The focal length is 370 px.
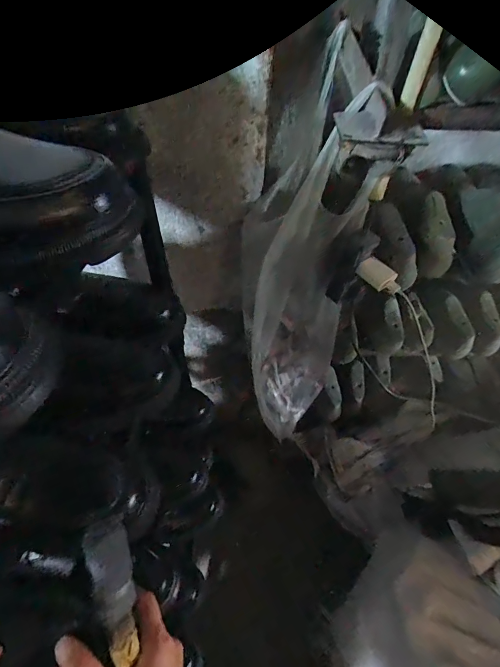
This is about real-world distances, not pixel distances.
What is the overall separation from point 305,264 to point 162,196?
0.862ft

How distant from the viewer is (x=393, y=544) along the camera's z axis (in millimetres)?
866

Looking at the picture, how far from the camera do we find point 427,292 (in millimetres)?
805

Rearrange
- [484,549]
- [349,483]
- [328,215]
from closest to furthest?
[328,215], [484,549], [349,483]

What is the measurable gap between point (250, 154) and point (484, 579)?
2.875 ft

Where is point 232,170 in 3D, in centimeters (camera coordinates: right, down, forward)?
(-2.8, -25.8, 58.8)

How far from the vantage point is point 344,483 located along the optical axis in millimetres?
1048

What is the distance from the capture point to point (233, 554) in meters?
0.964

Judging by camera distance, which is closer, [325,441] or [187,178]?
[187,178]

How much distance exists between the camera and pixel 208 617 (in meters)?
0.934

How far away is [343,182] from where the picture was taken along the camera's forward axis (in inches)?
19.30

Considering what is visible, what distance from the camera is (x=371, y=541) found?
3.031 feet

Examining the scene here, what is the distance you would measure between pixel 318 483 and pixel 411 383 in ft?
1.260

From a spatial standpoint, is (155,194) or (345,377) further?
(345,377)

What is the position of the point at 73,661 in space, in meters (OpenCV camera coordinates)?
(-0.124, 0.230, 0.260)

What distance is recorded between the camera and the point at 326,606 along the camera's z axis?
823 millimetres

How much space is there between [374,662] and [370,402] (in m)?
0.539

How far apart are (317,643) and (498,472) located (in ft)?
1.819

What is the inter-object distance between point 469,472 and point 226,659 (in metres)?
0.741

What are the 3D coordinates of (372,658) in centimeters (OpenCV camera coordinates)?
(22.4, 59.2, 67.4)

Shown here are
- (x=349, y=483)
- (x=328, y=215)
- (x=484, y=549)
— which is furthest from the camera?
(x=349, y=483)

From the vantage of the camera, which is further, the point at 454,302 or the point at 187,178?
the point at 454,302

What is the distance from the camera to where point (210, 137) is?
1.830 ft
